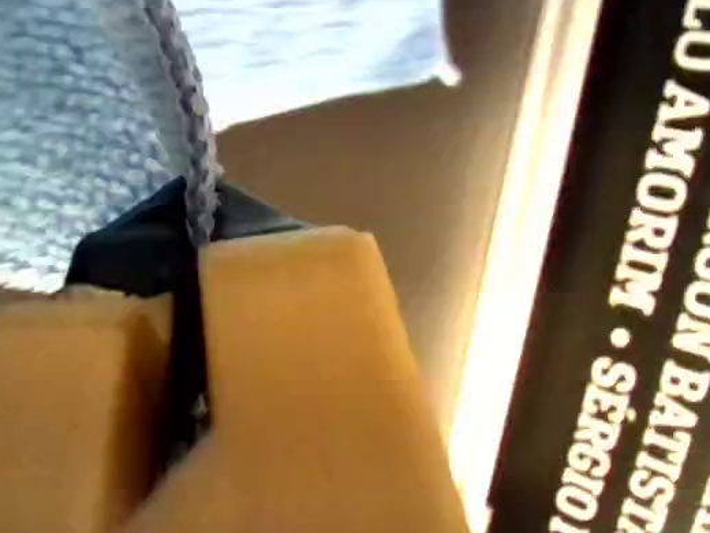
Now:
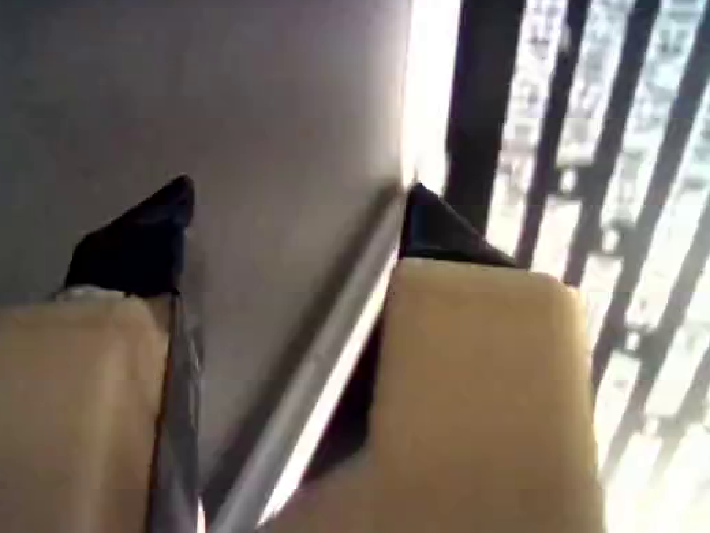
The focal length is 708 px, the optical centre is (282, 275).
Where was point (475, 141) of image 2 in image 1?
[527, 500]
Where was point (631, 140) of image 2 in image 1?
out of view
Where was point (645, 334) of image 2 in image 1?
out of view
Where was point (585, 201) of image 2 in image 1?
out of view
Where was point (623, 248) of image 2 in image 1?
out of view
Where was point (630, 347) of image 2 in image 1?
out of view
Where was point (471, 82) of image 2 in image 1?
[528, 439]
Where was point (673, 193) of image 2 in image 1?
out of view
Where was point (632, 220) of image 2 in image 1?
out of view
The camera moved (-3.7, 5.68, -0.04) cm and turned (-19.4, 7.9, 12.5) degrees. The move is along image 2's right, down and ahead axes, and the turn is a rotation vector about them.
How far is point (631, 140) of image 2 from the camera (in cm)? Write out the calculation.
Same point in image 1: out of view, so can't triangulate
Estimated depth ≈ 52.2 cm
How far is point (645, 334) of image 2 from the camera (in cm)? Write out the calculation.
Same point in image 1: out of view, so can't triangulate
Estimated depth ≈ 60.4 cm
